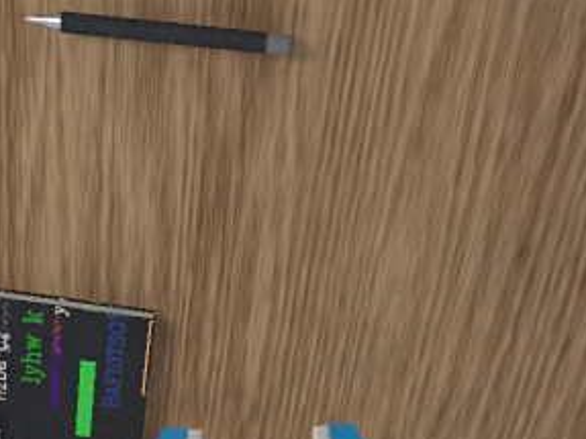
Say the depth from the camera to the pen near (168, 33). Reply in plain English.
I'd estimate 37.7 cm.
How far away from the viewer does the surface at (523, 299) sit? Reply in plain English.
Close to 44.7 cm.
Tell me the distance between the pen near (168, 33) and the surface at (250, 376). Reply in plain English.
roughly 19.1 cm
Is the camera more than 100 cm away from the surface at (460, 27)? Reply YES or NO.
NO.
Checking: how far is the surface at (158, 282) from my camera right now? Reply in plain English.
The depth is 44.0 cm.
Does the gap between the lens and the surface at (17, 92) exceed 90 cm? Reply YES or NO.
NO.
